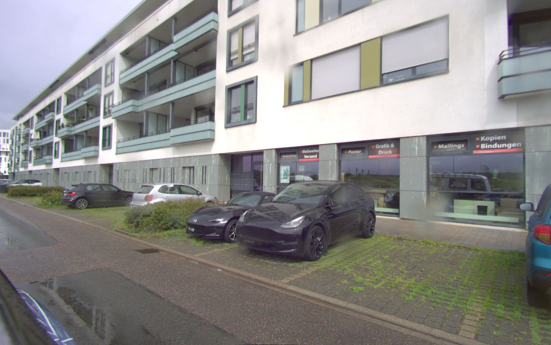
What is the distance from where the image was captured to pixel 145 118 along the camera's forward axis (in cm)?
2924

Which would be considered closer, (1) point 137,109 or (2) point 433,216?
(2) point 433,216

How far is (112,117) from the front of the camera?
1231 inches

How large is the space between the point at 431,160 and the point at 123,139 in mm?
29665

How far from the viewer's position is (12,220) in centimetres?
1021

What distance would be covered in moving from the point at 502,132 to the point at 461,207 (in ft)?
8.80

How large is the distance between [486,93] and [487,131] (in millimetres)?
1220

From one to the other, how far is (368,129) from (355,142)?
0.86m

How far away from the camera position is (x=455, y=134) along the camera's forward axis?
32.9ft

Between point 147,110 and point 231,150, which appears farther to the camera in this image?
point 147,110

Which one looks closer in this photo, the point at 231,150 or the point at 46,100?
the point at 231,150

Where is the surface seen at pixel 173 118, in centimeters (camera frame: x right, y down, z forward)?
(-793, -421, 2316)

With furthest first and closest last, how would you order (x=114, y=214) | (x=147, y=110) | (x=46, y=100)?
(x=46, y=100)
(x=147, y=110)
(x=114, y=214)

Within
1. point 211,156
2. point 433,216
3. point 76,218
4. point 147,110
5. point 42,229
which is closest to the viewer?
point 42,229

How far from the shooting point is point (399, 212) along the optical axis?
36.8 feet

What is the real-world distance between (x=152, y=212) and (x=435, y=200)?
1009cm

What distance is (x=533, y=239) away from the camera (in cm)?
849

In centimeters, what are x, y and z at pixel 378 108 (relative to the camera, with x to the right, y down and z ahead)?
(435, -250, 1166)

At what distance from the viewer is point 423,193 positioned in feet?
34.3

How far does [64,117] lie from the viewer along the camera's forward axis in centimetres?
4491

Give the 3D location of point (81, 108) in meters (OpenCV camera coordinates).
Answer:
(-26.49, -8.51, 40.01)

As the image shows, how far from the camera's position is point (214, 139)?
18.8 meters

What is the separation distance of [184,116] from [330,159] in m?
19.4
